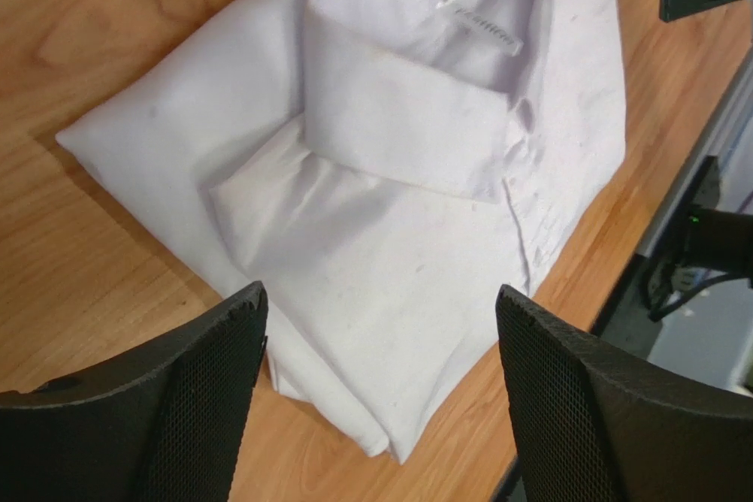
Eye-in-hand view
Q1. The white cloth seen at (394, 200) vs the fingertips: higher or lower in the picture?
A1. higher

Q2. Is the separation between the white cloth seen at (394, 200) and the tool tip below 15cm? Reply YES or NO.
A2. YES

